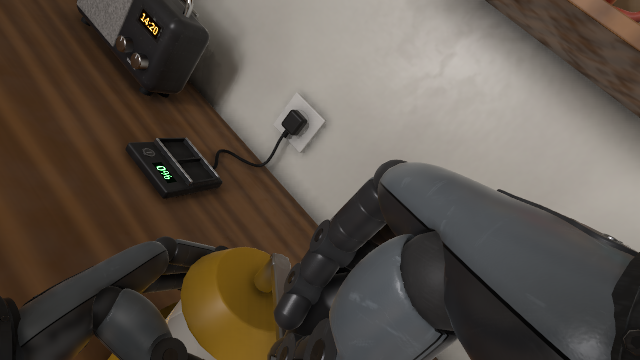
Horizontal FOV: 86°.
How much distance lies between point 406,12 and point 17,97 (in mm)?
564

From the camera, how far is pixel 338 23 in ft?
2.00

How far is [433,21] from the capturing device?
54.0cm

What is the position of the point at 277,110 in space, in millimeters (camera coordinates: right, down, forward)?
(-85, -139, 687)

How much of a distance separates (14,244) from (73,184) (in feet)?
0.33

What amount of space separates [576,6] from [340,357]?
0.38 meters

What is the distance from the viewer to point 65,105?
47.8 cm

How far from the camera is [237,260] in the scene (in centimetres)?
25.0

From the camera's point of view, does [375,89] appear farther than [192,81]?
No

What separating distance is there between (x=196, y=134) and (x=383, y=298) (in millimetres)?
613

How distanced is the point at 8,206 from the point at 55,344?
24.0 cm

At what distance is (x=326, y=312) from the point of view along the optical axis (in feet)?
0.52

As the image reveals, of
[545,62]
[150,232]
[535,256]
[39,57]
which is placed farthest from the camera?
[39,57]

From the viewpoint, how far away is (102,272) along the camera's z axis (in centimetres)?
20.5

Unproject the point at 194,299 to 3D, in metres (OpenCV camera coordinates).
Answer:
(-0.081, 0.078, 0.222)

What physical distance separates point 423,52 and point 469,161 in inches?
7.47

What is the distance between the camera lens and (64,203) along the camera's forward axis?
371 mm

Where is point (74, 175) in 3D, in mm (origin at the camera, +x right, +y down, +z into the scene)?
(-290, -5, 405)

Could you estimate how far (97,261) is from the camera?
348 mm

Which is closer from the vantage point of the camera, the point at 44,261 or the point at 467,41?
the point at 44,261

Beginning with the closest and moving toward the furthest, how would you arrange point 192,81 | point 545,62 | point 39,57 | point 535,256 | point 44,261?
point 535,256 → point 44,261 → point 545,62 → point 39,57 → point 192,81

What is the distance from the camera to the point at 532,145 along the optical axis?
1.645ft

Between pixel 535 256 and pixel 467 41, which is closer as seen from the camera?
pixel 535 256
